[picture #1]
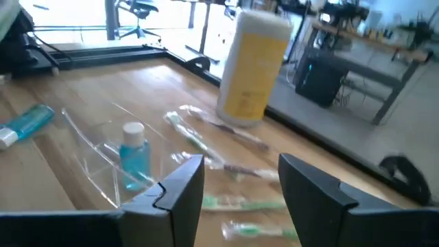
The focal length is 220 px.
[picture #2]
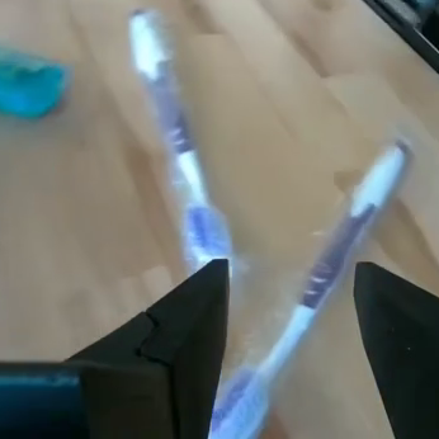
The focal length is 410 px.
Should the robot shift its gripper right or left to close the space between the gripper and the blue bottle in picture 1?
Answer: Left
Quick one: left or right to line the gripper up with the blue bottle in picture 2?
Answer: Left
